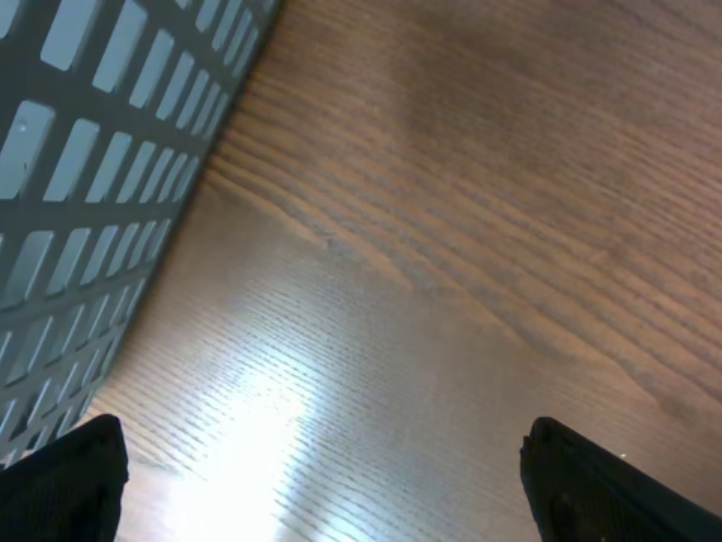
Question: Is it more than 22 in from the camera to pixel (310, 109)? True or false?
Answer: False

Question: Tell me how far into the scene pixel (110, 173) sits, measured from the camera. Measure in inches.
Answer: 6.4 in

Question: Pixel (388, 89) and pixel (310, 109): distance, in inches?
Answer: 1.9 in

